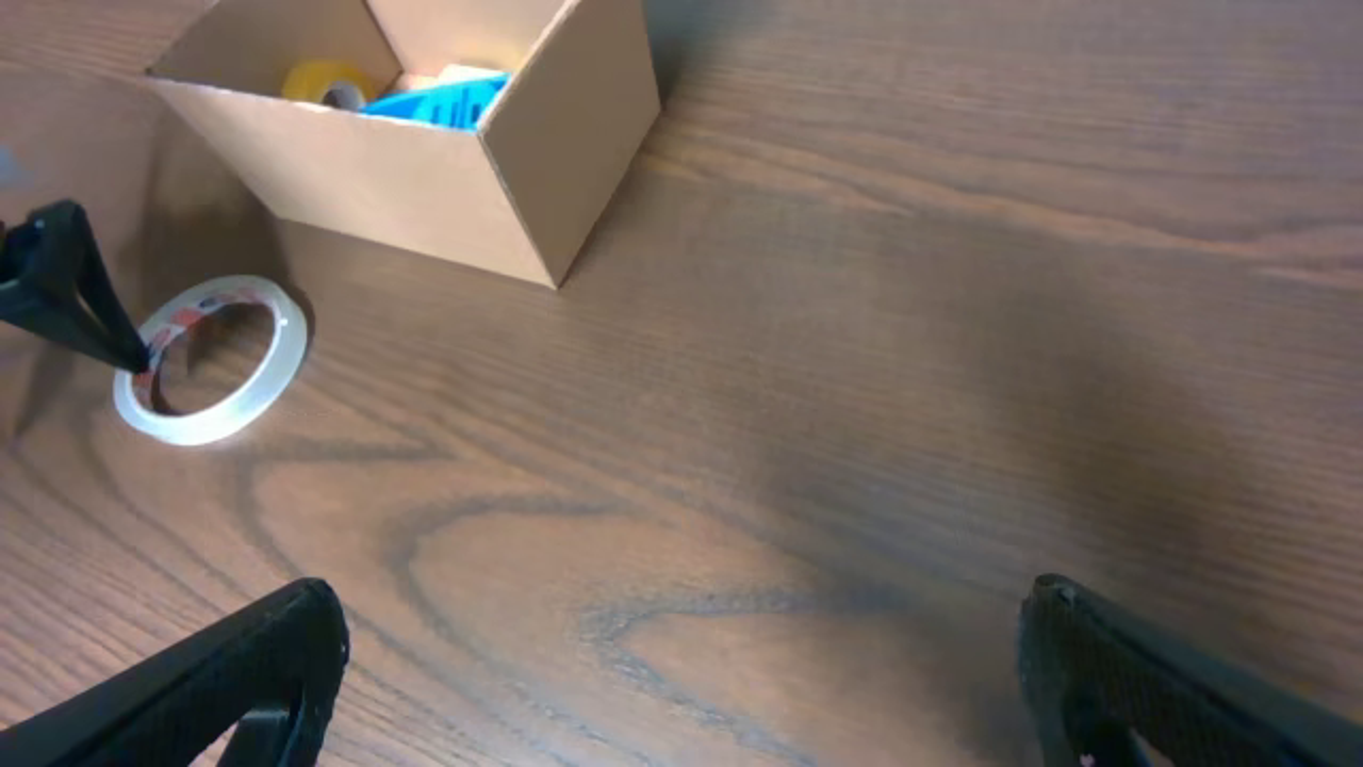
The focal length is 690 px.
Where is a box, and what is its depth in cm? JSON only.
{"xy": [484, 199], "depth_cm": 29.3}
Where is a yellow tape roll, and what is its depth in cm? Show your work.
Pixel: (324, 82)
Opposite edges: (287, 75), (373, 91)
Apparent size = √((373 - 287)² + (91 - 75)²) = 87 px
Physical size ≈ 5.1 cm
Distance = focal length × physical size / apparent size = 690 × 5.1 / 87 = 40.4 cm
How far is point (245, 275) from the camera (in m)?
0.379
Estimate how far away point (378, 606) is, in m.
0.276
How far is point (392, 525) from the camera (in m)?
0.293
